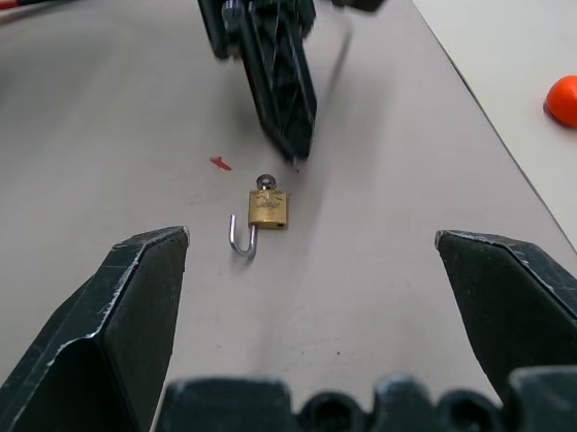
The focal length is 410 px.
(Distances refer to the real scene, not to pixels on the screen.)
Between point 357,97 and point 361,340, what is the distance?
164 mm

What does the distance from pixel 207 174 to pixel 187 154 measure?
0.019 m

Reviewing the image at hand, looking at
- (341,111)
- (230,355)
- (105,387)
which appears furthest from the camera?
(341,111)

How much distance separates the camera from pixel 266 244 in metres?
0.219

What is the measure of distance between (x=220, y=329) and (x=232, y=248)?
42 millimetres

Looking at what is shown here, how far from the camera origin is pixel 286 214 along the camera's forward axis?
0.744 ft

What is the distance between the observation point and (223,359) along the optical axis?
0.615 feet

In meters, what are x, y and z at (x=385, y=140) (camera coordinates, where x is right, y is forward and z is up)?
(0.063, 0.266, 0.049)

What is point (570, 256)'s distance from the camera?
0.815ft

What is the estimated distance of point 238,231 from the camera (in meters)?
0.221

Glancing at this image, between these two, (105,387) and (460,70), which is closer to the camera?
(105,387)

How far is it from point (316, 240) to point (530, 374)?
17.1cm

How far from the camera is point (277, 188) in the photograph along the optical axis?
235 mm

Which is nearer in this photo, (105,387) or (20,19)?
(105,387)

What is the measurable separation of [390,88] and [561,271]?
245 mm

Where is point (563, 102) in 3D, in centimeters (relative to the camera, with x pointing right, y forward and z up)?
(19.8, 29.2, 8.2)

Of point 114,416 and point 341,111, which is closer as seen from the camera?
point 114,416

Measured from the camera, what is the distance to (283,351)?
0.632 feet

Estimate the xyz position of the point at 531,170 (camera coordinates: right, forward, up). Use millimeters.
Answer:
(165, 275, 31)

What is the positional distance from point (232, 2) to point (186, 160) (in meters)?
0.088

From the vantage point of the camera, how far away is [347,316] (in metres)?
0.204

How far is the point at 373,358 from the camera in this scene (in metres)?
0.194

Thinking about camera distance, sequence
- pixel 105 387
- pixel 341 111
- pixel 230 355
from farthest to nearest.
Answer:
pixel 341 111
pixel 230 355
pixel 105 387
